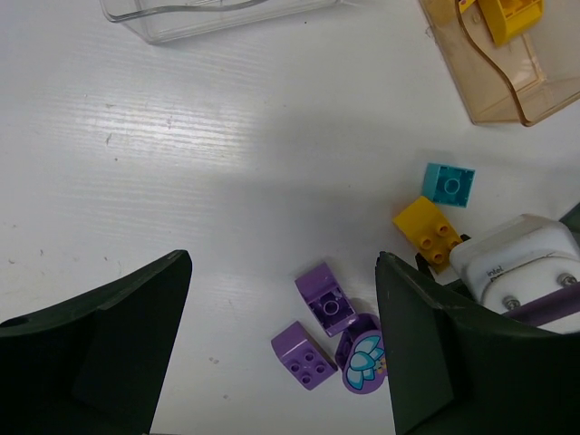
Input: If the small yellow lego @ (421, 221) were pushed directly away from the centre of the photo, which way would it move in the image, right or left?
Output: right
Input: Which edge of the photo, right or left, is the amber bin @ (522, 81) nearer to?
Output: right
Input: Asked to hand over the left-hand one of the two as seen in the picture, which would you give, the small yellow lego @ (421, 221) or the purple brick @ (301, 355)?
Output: the purple brick
